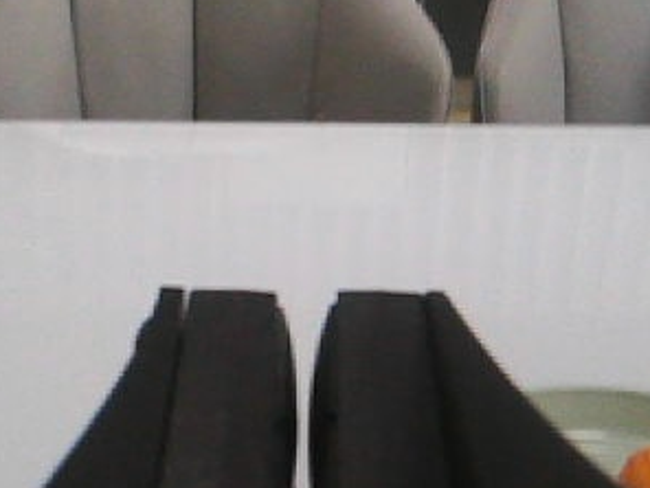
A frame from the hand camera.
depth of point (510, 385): 0.096 m.
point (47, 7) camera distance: 1.042 m.
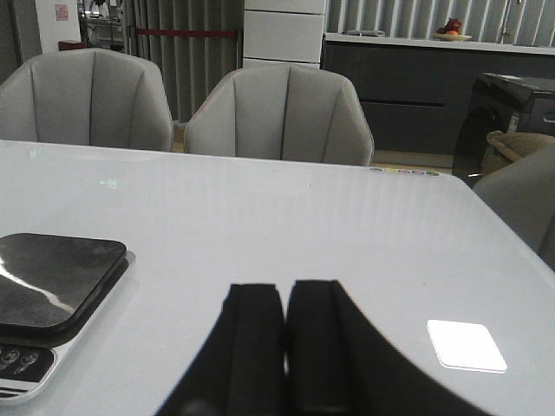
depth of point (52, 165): 0.781 m.
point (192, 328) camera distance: 0.393 m.
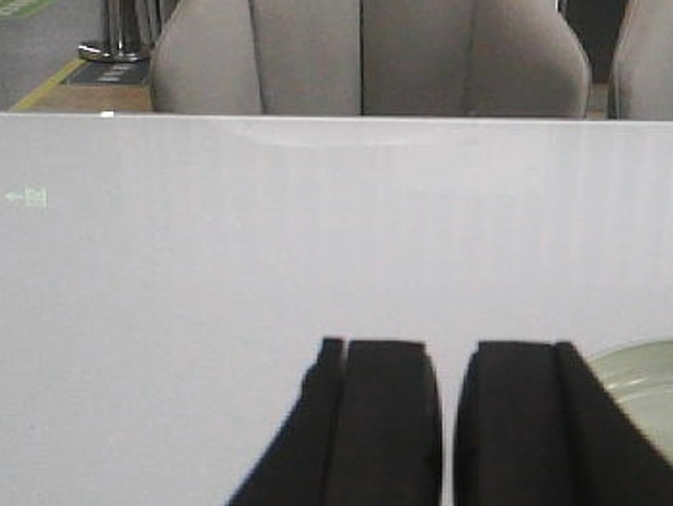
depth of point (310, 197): 0.696 m.
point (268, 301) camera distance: 0.556 m.
